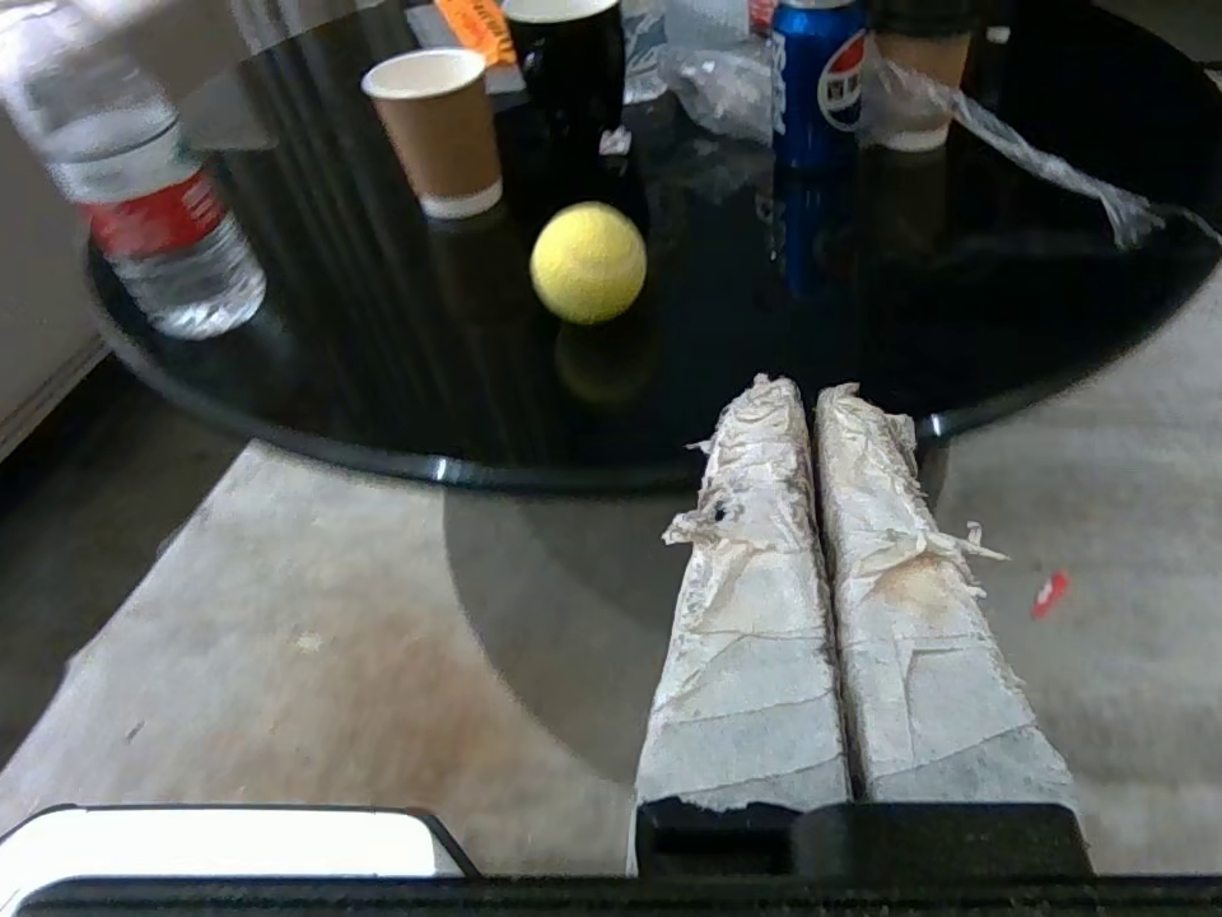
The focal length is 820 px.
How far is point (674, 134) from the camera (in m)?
0.671
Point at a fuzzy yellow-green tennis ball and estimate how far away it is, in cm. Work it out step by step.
Location: (588, 259)
Edges: (547, 306), (630, 222)
Size in pixels = sqrt((630 - 547)^2 + (306 - 222)^2) = 118 px
Real size ≈ 6.8 cm
Distance from the camera = focal length * real size / size in pixels = 820 * 6.8 / 118 = 47.3 cm
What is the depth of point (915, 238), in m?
0.549
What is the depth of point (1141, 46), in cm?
73.2
